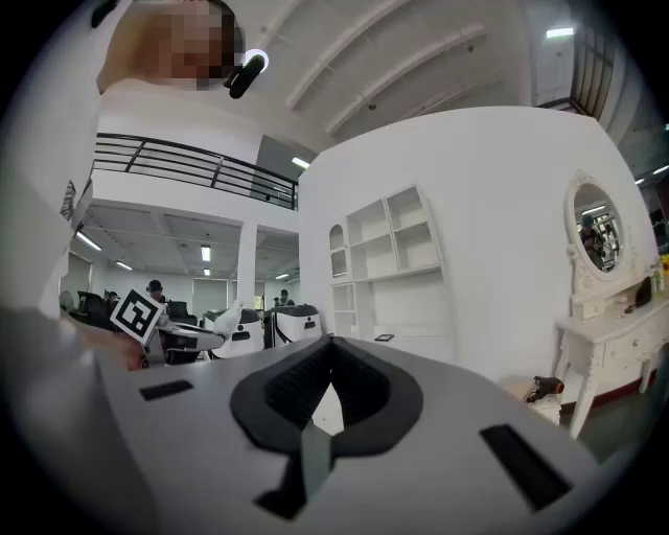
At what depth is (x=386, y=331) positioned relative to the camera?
1.312 meters

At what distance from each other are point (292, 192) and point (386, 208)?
7.937ft

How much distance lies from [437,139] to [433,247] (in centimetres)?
104.0

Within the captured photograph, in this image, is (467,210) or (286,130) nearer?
(467,210)

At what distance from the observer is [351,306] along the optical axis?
161.6cm

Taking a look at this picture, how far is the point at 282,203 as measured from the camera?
3.129 meters

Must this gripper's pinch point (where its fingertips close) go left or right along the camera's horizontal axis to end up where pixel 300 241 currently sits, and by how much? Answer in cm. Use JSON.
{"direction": "left", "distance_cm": 56.4}

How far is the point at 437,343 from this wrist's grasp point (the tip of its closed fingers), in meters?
1.125

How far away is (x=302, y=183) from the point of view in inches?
110.89

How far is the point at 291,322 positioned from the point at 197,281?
5.857 m

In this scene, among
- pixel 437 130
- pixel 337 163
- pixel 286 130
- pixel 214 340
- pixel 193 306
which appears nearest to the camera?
pixel 214 340

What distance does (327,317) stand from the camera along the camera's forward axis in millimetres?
1928

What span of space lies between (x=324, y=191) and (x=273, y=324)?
1950mm

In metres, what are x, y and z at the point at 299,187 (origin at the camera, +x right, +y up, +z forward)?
(-0.685, 1.486, 2.876)

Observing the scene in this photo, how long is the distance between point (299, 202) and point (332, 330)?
2275mm

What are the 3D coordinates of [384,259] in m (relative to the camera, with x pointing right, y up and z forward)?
(0.457, 0.035, 1.417)

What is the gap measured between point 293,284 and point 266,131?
5128mm

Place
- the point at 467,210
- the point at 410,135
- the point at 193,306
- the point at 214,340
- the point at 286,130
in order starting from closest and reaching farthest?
the point at 214,340 → the point at 467,210 → the point at 410,135 → the point at 286,130 → the point at 193,306

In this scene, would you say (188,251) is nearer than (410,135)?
No

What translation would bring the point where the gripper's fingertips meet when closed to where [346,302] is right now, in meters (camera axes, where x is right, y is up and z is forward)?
(0.129, -0.346, 1.472)

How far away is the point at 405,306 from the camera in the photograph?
1252mm

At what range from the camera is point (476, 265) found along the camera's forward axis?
0.886m

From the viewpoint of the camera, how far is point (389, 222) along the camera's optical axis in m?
1.159

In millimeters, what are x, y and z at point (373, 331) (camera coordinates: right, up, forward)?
(364, -637, 1378)

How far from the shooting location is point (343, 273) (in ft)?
4.623

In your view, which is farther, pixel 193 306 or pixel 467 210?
pixel 193 306

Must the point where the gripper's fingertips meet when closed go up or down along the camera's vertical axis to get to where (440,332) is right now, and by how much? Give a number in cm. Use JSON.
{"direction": "down", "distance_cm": 47.2}
